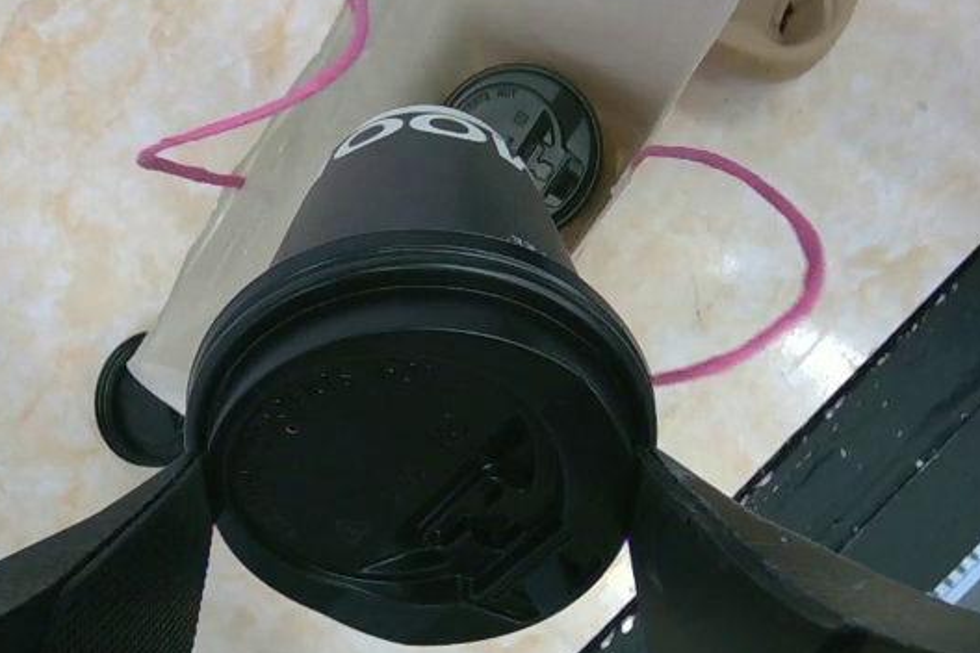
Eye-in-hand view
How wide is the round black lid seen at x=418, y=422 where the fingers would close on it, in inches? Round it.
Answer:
approx. 3 in
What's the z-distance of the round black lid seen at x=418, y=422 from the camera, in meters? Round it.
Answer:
approx. 0.13 m
